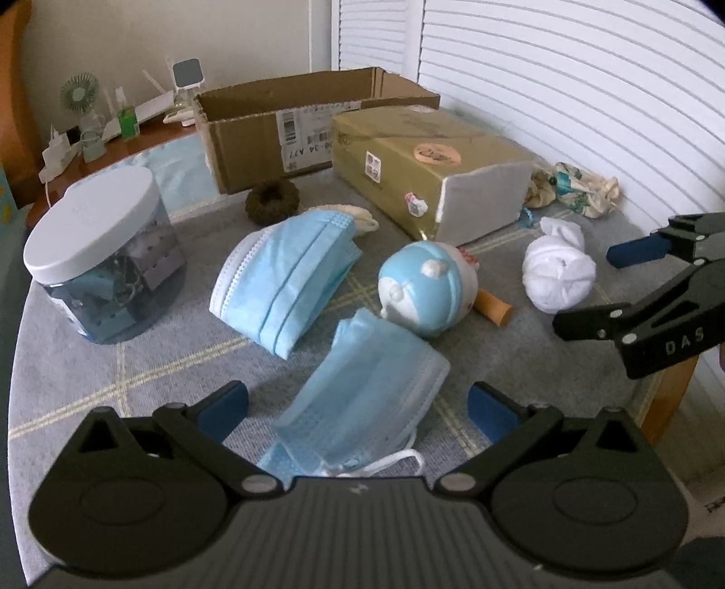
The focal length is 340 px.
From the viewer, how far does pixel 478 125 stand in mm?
396

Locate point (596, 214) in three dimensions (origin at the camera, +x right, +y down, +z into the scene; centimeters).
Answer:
(21.2, -8.1, 23.8)

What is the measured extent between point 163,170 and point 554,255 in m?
0.378

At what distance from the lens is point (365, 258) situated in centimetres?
21.2

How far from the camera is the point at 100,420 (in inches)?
2.70

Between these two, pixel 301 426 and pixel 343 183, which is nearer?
pixel 301 426

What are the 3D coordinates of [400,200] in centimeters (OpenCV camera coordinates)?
(2.8, -6.9, 21.4)

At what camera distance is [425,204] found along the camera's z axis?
0.194 m

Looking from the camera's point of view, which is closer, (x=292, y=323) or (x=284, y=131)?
(x=292, y=323)

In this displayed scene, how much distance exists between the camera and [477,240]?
0.745 ft

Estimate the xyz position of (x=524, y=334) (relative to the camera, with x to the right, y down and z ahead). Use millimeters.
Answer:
(93, 17, 174)

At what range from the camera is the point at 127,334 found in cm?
16.9

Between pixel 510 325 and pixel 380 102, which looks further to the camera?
pixel 380 102

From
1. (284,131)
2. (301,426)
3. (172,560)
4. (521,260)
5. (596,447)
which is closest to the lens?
(172,560)

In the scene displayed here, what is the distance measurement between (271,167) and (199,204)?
2.75 inches

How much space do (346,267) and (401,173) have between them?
2.85 inches

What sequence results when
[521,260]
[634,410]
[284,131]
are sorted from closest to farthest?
[634,410], [521,260], [284,131]

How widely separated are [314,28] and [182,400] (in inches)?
40.16

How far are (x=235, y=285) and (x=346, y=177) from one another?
0.477ft

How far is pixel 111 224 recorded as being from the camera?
0.429 feet

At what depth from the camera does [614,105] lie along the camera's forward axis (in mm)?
236

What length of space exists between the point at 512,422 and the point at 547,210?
23.6 cm

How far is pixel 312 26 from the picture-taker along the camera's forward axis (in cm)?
71.7
